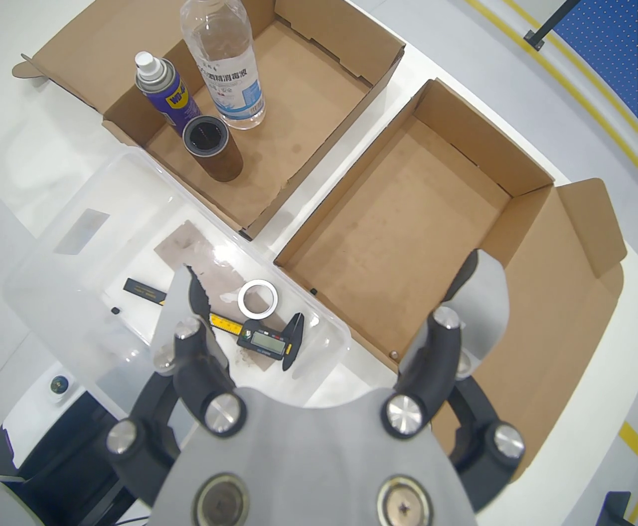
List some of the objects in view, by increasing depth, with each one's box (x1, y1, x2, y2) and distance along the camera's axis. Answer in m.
- clear plastic bottle: [180, 0, 266, 130]; 0.198 m
- blue spray can: [135, 51, 201, 137]; 0.229 m
- clear plastic bin: [4, 147, 350, 417]; 0.271 m
- brown cylindrical can: [182, 116, 243, 182]; 0.279 m
- cardboard box: [276, 81, 626, 471]; 0.349 m
- cardboard box: [13, 0, 405, 237]; 0.353 m

